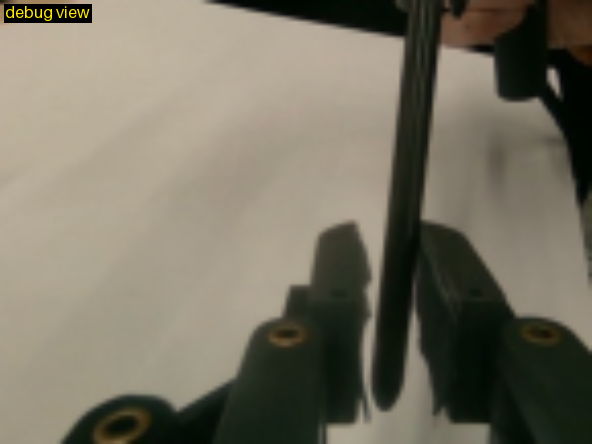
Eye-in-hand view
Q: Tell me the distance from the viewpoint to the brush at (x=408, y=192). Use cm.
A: approx. 9.5 centimeters
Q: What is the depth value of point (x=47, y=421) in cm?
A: approx. 16.0 centimeters
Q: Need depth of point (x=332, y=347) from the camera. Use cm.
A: approx. 7.9 centimeters
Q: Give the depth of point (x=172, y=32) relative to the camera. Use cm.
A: approx. 45.3 centimeters
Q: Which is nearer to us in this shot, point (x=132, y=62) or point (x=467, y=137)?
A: point (x=467, y=137)
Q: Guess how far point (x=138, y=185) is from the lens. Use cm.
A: approx. 26.4 centimeters
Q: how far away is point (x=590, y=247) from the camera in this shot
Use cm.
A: approx. 125.0 centimeters
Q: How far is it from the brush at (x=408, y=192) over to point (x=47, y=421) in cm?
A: approx. 14.4 centimeters
